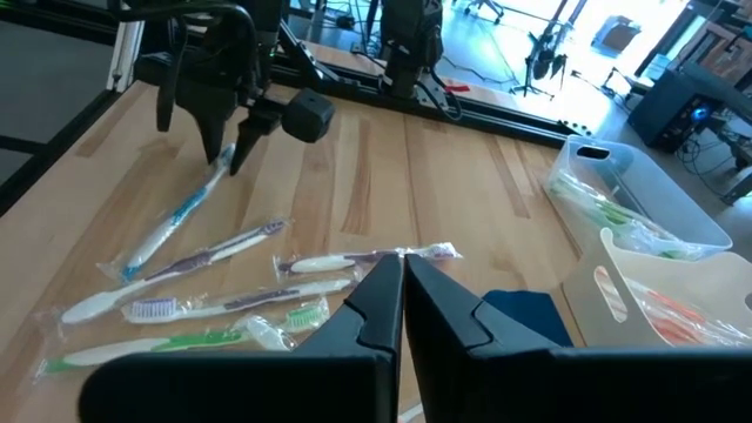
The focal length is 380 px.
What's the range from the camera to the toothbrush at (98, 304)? 0.274m
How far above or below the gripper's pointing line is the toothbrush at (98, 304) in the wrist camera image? Down by 0.106m
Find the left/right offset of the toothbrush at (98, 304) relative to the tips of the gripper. Left by 0.210m
